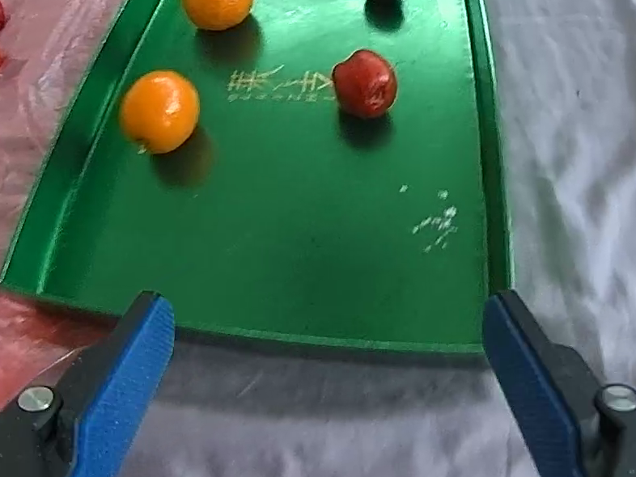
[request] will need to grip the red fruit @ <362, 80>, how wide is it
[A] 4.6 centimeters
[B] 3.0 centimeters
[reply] [B] 3.0 centimeters
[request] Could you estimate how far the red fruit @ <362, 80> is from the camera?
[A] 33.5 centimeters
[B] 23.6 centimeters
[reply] [B] 23.6 centimeters
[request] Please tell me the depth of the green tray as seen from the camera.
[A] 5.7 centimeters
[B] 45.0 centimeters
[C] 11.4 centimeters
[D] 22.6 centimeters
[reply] [D] 22.6 centimeters
